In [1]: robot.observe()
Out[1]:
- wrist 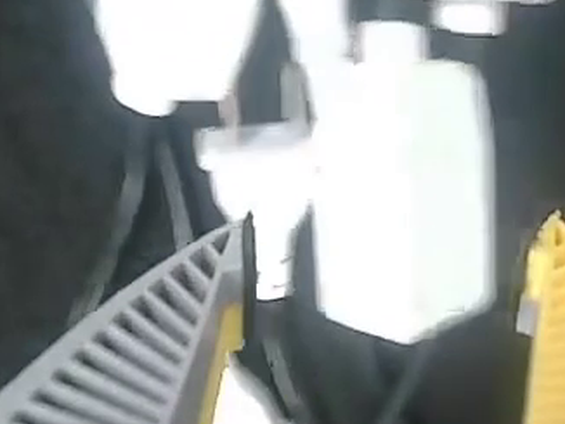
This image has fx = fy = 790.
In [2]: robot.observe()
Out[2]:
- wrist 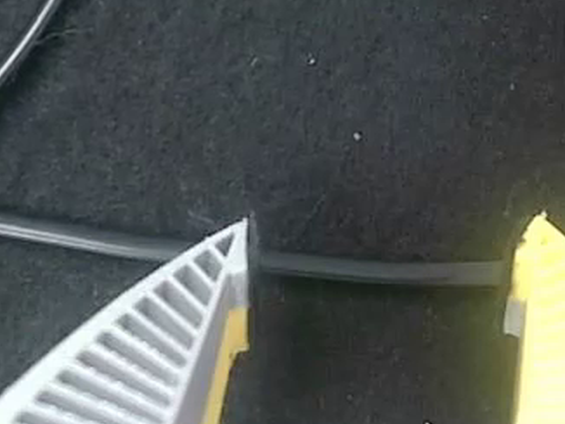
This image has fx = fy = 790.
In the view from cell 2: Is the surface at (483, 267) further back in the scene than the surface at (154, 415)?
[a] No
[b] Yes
b
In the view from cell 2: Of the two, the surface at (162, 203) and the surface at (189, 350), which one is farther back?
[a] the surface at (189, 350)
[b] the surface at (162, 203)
b
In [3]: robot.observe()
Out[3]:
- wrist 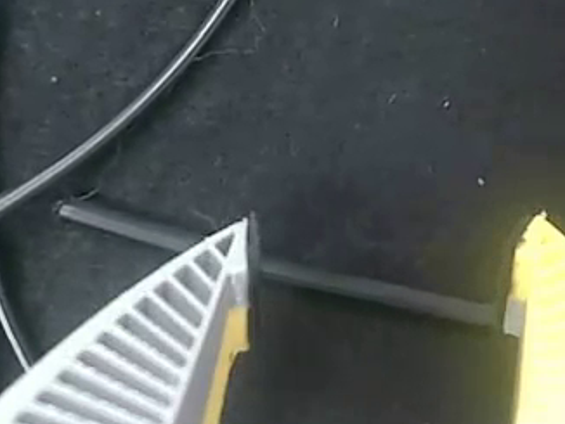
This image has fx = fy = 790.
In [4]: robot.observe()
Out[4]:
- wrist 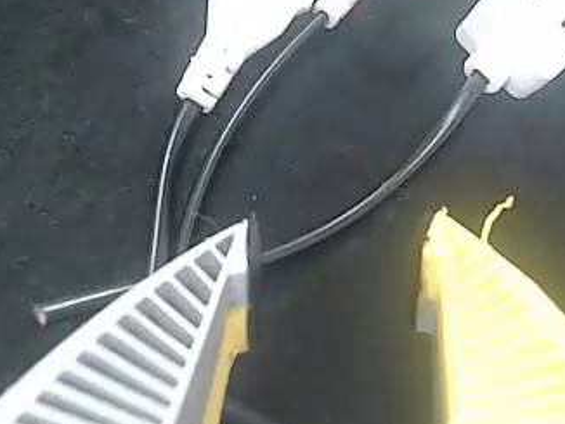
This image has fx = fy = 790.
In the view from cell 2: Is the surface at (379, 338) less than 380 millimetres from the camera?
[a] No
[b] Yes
b
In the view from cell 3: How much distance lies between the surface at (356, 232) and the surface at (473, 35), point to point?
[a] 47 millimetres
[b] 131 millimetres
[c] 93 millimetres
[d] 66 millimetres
a
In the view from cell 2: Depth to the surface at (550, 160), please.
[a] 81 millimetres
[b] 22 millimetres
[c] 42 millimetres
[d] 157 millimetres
d
